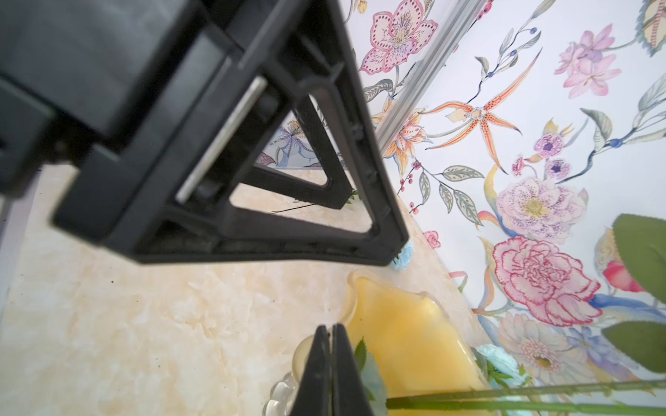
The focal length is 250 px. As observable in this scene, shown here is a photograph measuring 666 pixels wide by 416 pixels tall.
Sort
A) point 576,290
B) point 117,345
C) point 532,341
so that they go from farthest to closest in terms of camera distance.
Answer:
point 532,341 → point 576,290 → point 117,345

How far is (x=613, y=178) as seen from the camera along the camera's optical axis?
1.225 ft

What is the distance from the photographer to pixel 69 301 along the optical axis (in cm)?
28.7

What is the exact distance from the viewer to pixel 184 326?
32.0 centimetres

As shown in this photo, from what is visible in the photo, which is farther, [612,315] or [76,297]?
[612,315]

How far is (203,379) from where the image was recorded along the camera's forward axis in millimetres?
297

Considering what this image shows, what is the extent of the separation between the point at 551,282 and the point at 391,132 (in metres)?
0.450

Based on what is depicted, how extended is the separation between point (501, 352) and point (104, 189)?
55.3 cm

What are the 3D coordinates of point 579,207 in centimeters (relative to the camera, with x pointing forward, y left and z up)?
(40.5, -39.8, 0.0)

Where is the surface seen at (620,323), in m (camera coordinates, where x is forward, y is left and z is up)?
(0.383, -0.431, -0.162)

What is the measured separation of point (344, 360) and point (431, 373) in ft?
0.548

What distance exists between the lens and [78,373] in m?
0.258

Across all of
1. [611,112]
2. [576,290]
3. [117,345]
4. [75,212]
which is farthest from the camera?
[576,290]

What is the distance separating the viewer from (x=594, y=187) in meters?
0.390

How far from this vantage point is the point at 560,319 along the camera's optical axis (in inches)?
17.24

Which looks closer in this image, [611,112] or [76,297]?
[76,297]

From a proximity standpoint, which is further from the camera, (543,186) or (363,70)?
(363,70)

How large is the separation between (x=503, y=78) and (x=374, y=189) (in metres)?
0.558

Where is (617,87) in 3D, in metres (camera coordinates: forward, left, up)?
(0.362, -0.414, 0.164)

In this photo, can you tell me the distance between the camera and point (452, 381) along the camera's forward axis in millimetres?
193

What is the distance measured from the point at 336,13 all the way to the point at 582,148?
0.529 metres

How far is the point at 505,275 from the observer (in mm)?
500
